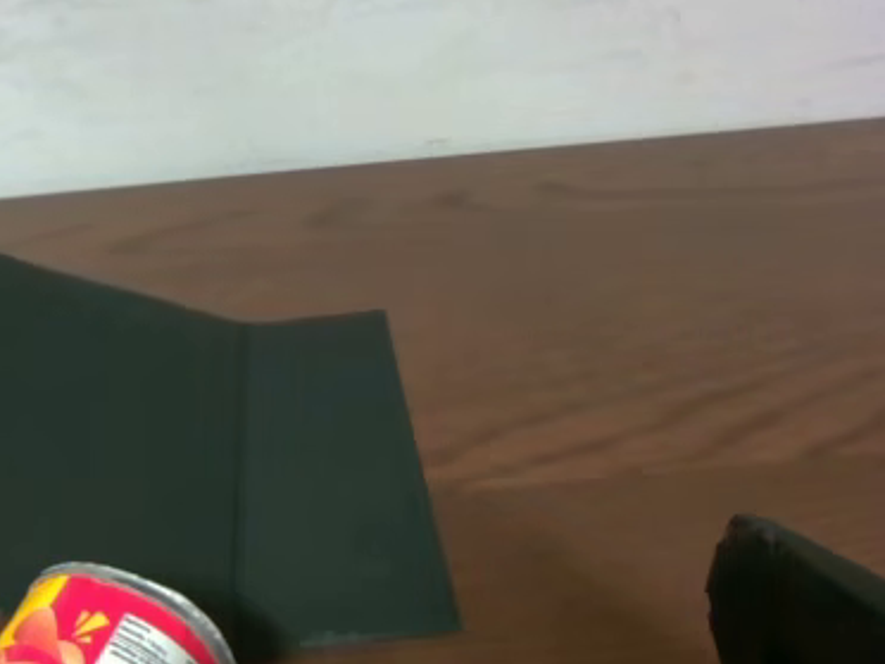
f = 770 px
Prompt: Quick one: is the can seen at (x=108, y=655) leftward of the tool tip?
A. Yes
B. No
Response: A

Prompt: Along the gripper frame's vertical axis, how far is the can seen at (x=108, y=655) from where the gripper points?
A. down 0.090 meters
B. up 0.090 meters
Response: A

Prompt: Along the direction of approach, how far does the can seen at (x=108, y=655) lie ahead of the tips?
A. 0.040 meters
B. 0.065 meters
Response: B

